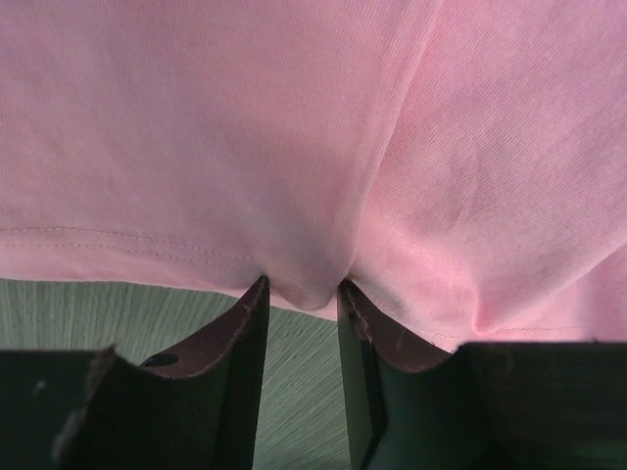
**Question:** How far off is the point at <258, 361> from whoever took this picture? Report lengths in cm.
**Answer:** Somewhere near 10.7 cm.

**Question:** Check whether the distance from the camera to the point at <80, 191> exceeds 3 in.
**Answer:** Yes.

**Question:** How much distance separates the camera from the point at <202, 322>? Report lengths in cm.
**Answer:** The depth is 17.4 cm.

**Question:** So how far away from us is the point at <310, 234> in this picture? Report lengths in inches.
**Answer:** Roughly 5.0 in.

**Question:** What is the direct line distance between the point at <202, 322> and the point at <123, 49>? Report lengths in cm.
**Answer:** 11.8 cm or so.

